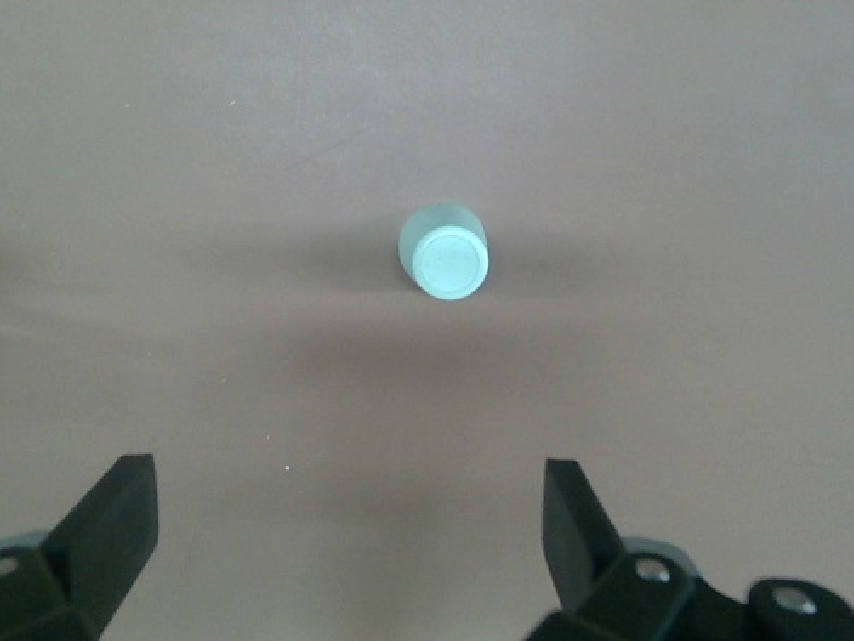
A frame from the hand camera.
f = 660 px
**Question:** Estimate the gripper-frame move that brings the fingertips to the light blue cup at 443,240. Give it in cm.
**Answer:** right by 4.5 cm; up by 1.9 cm; forward by 31.9 cm

